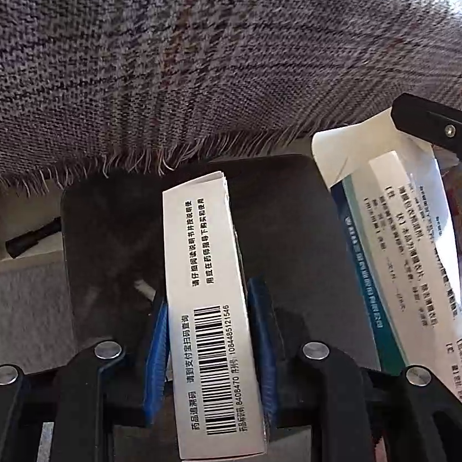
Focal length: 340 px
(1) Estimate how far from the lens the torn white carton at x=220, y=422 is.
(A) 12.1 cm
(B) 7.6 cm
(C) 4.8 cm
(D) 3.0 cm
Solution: B
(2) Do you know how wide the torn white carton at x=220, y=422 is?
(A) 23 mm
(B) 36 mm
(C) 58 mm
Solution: A
